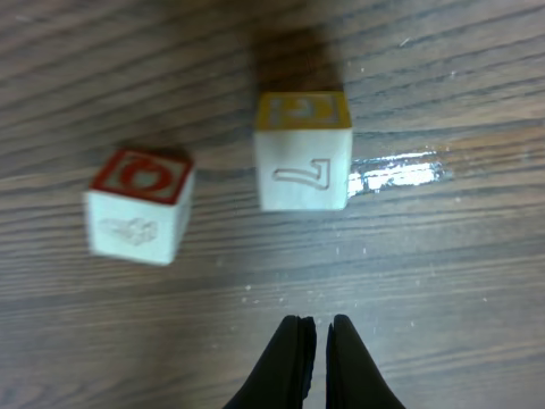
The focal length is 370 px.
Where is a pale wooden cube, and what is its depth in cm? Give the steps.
Location: (141, 188)
Edge pixels: (128, 258), (146, 153)
Span in the image = √((146 - 128)² + (258 - 153)²) = 107 px
Physical span ≈ 4.0 cm
Distance = focal length × physical span / span in the image = 370 × 4.0 / 107 = 13.8 cm
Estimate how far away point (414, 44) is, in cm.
12.2
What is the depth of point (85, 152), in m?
0.145
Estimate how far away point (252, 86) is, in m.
0.129
